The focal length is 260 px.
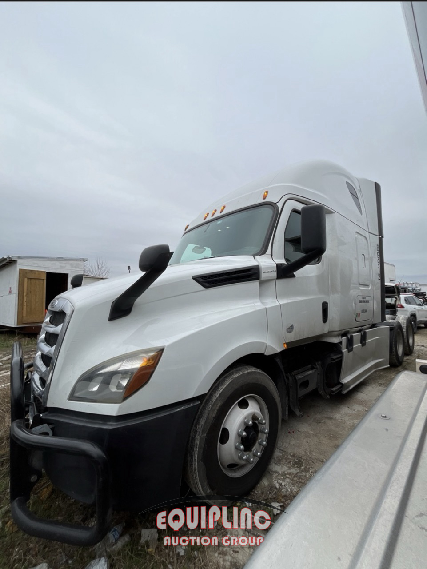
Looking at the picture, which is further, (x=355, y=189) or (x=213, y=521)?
(x=355, y=189)

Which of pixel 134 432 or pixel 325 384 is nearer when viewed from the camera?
pixel 134 432

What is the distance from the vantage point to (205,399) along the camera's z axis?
166 cm

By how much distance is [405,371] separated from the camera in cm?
313

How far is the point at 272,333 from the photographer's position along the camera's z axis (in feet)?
7.07

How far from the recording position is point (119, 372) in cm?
139

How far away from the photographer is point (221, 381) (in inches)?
68.7

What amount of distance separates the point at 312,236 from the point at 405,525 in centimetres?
170

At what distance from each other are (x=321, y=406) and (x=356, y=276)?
5.95 feet

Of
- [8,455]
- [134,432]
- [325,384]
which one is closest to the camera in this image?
[134,432]

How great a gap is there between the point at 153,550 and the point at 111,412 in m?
0.89

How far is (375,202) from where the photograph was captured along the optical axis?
4484mm

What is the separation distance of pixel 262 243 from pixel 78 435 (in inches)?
76.8

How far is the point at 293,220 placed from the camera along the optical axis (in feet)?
8.85

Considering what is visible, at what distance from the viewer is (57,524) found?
49.1 inches

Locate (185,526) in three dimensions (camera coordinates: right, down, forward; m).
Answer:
(-0.18, 1.52, 1.65)

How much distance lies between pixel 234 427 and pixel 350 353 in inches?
93.4

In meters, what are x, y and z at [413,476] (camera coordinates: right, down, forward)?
(1.10, 1.06, 1.45)

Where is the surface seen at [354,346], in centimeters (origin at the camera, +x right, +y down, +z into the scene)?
(192, 84, 359)

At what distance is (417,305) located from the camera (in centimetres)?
1179

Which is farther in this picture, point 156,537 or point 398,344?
point 398,344

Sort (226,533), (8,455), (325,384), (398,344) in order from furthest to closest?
(398,344)
(325,384)
(8,455)
(226,533)

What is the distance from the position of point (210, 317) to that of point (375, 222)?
4.05 m
